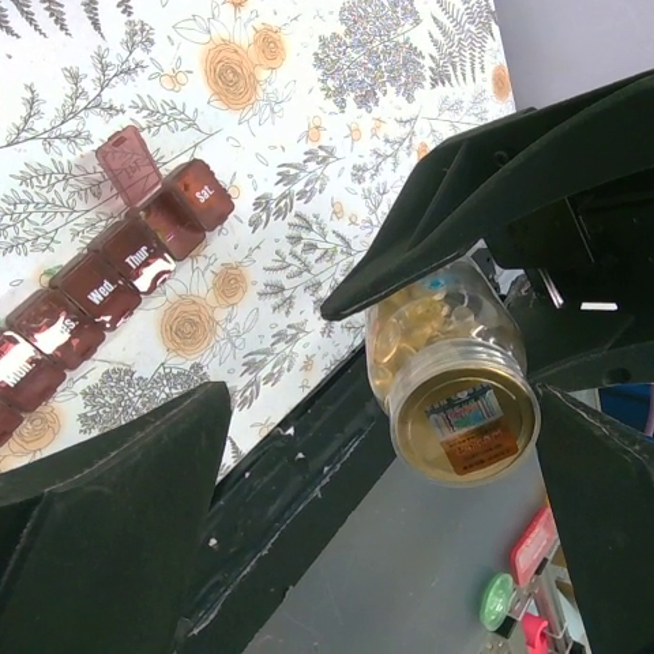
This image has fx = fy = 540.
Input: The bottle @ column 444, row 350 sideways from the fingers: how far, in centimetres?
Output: 1.7 cm right
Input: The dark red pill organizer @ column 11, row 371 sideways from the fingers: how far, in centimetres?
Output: 18.2 cm left
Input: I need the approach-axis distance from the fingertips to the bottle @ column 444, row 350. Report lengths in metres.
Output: 0.005 m
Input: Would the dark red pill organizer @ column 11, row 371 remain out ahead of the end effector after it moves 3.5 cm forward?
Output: yes
